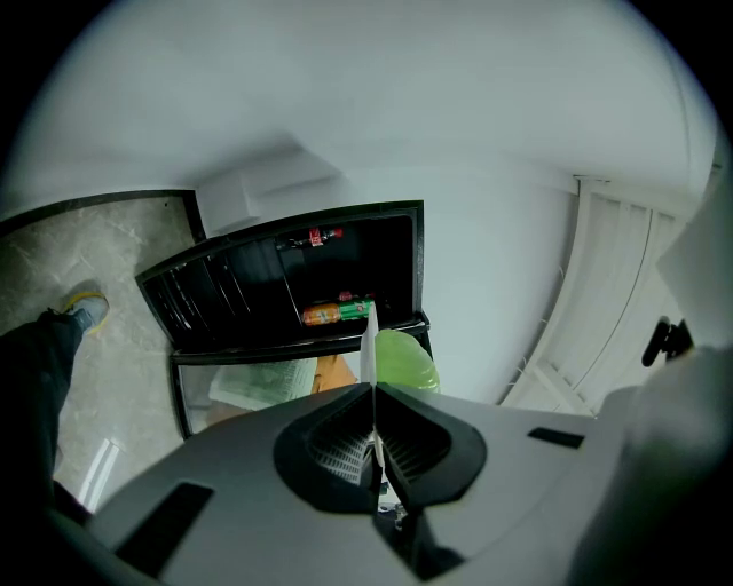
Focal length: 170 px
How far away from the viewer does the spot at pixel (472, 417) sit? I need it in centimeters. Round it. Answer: 5 centimeters
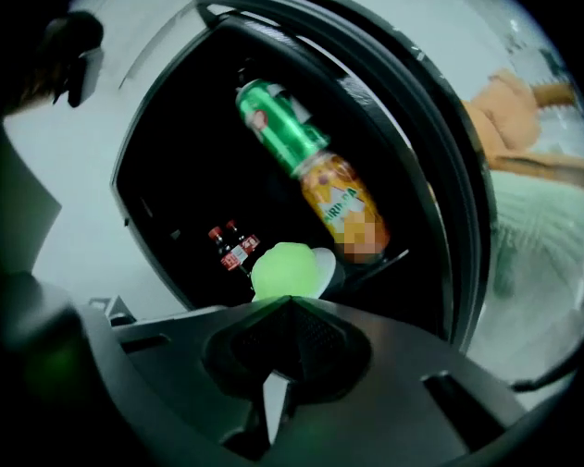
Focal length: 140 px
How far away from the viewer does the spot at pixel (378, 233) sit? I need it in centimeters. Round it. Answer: 12 centimeters
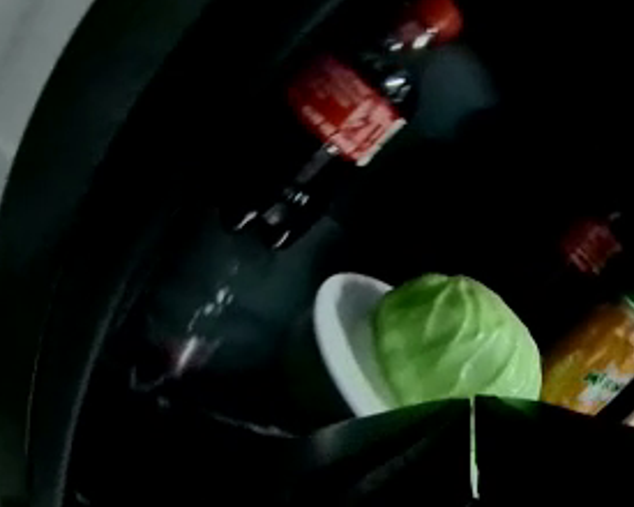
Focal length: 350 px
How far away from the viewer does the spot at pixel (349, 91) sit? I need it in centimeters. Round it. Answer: 15 centimeters
